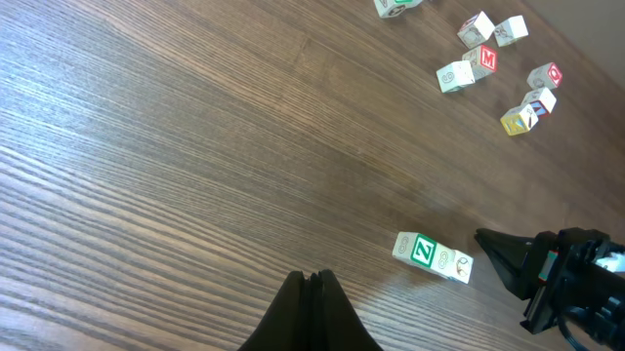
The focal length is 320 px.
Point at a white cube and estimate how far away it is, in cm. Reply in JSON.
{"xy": [479, 27], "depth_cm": 41.4}
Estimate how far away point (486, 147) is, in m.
0.432
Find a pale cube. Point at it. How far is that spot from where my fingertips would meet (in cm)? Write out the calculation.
Where the fingertips would meet: pixel (309, 288), depth ≈ 9.5 cm
Pale cube: pixel (454, 74), depth ≈ 38.7 cm
Forward = object depth - fingertip depth = 38.7 - 9.5 = 29.2 cm
Right of the fingertips ≈ 17.5 cm
Down from the fingertips ≈ -15.9 cm
Straight-line distance = √(forward² + right² + down²) = √(29.2² + 17.5² + (-15.9)²) = 37.6 cm
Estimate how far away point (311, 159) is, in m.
0.326
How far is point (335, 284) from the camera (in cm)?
8.2
